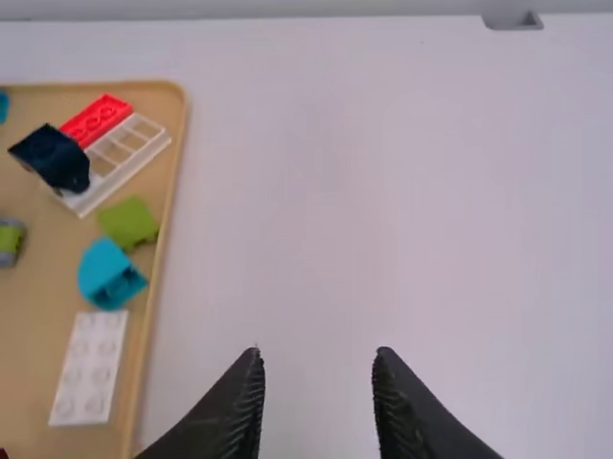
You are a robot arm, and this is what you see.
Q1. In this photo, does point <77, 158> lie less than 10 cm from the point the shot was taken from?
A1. no

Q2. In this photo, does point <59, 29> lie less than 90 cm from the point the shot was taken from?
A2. yes

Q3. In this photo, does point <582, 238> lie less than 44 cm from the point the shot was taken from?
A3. yes

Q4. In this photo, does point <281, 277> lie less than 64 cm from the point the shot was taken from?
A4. yes

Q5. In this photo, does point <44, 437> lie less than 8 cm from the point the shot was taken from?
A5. no

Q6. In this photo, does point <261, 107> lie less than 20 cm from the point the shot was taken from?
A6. no

